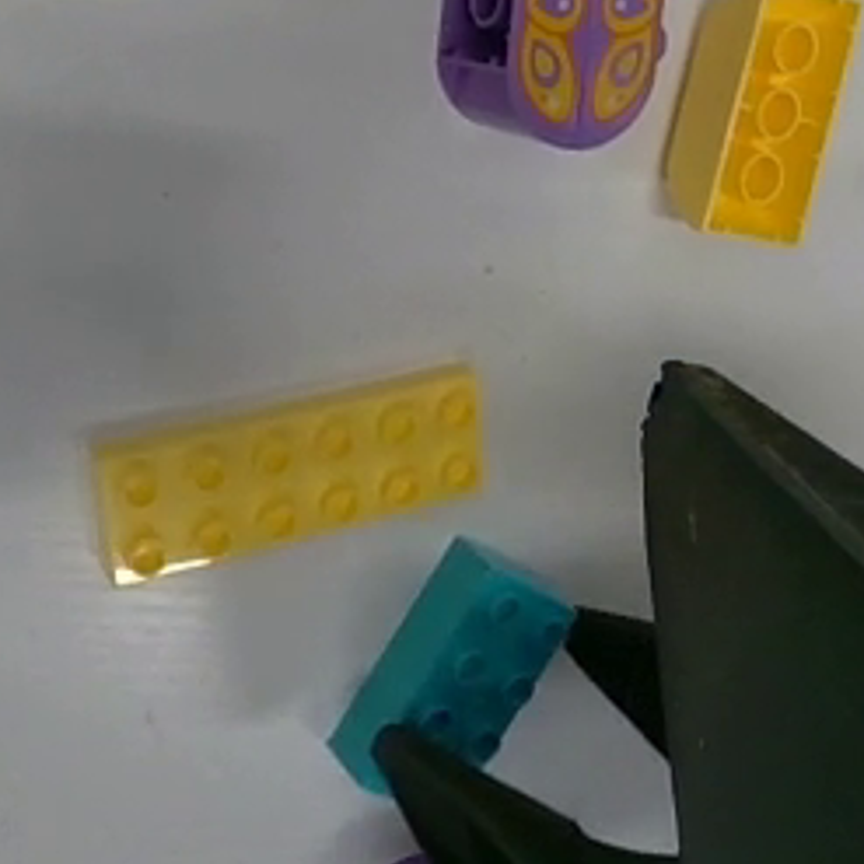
If the robot picked up the yellow lego at (x=225, y=487), would it need to carry it left or right to reach the teal rectangular brick at (x=480, y=634)? Return JSON.
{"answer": "right"}

In this photo, which way must the teal rectangular brick at (x=480, y=634) travel vertically to reach the yellow lego at (x=225, y=487): up or down? Return JSON.
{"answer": "up"}

Looking at this image, is the yellow lego at (x=225, y=487) narrow enough for a gripper whose fingers open to 1.4 centimeters? Return JSON.
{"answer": false}

